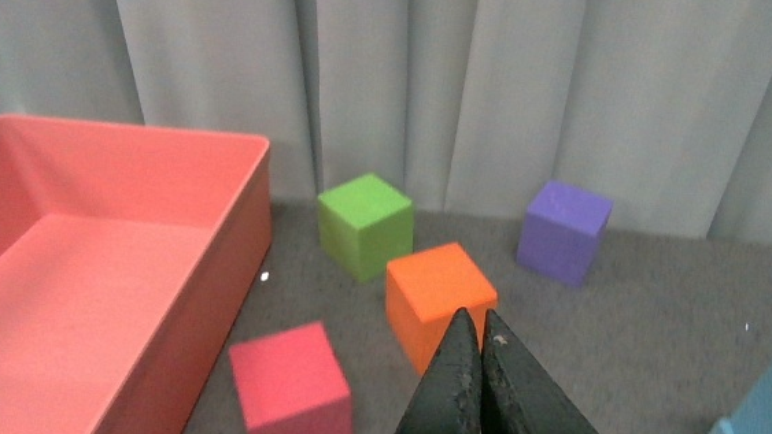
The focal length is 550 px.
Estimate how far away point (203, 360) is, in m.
0.37
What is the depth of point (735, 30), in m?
0.43
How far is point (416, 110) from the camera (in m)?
0.52
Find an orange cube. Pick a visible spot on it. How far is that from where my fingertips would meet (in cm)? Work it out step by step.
Where the fingertips would meet: pixel (473, 329), depth ≈ 10.2 cm
Orange cube: pixel (435, 282), depth ≈ 39.2 cm
Forward = object depth - fingertip depth = 39.2 - 10.2 = 29.0 cm
Right of the fingertips ≈ 0.2 cm
Down from the fingertips ≈ 1.9 cm
Total distance = √(forward² + right² + down²) = √(29.0² + 0.2² + 1.9²) = 29.1 cm
